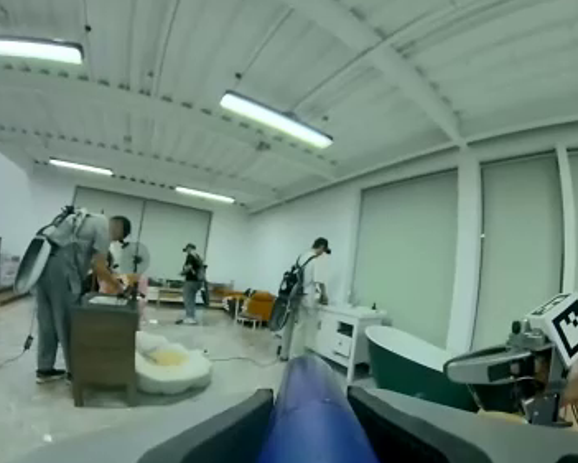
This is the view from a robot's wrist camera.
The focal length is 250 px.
the point at (480,275) z distance from camera ... 209 cm.
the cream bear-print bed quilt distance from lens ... Cream bear-print bed quilt not visible.
measured distance the point at (188,149) to the point at (354,200) ... 273 cm.
dark cabinet pixel ... (101,348)
